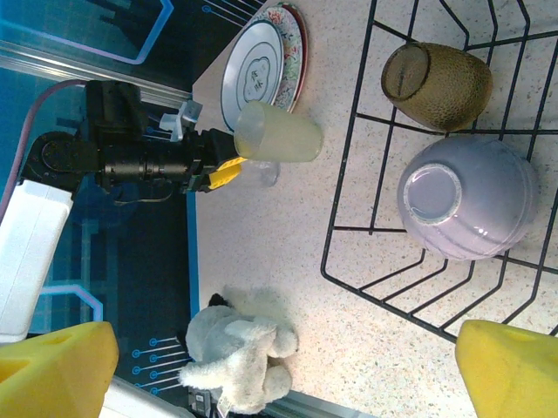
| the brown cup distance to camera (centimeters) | 28 |
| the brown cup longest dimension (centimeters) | 10 |
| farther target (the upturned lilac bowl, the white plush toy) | white plush toy |
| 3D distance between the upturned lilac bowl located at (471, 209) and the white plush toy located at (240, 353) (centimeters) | 36 |
